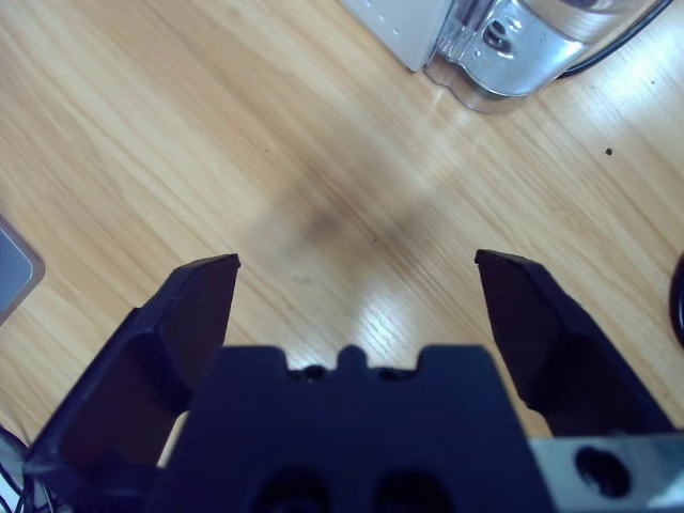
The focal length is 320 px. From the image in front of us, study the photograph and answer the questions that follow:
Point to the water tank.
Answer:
(534, 47)

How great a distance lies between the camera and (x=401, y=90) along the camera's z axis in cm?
21.5

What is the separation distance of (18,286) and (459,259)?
29.5cm

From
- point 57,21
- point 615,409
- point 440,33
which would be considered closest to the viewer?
point 615,409

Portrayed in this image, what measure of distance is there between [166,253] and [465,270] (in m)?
0.204

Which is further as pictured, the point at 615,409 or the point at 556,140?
the point at 556,140

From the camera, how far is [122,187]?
21.1cm

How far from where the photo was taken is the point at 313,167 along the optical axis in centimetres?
21.5

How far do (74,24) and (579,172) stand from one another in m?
0.364

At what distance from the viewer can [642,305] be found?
22.5 cm

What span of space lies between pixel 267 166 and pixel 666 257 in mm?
291

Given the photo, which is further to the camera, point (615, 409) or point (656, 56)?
point (656, 56)

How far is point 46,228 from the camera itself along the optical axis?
210 millimetres

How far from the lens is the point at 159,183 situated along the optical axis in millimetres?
211

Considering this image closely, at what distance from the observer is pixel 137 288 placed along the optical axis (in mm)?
214

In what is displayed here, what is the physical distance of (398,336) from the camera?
0.222 m

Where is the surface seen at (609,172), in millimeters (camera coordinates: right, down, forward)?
(182, -70, 221)

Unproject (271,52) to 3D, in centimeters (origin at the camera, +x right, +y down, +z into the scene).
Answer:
(-5.3, -14.7, 21.1)
